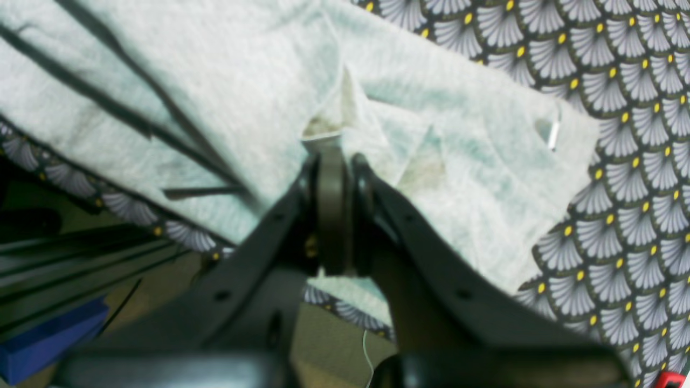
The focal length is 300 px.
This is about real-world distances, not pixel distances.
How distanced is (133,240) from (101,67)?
0.270 meters

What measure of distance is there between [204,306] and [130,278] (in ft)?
1.340

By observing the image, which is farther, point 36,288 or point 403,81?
point 36,288

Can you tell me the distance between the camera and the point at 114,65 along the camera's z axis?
160 mm

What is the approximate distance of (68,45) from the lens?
159 millimetres

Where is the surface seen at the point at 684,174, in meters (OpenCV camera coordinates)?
(0.211, -0.012, 0.180)

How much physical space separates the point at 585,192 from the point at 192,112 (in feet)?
0.752

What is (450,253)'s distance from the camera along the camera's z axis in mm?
70

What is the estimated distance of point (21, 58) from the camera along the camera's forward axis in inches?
6.35

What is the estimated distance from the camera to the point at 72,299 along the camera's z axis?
0.923ft

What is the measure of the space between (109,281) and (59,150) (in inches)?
9.10

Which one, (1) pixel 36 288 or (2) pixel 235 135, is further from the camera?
(1) pixel 36 288

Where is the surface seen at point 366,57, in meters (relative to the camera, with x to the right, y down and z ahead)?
(0.010, -0.071, 0.153)

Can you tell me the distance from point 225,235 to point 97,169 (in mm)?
81

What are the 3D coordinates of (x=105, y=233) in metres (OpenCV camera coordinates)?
(-0.277, 0.045, 0.338)

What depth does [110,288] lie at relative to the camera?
337 millimetres

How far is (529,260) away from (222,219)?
181 mm

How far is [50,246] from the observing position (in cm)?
27.4

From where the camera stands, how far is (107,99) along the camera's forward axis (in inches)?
6.43

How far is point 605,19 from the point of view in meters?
0.174
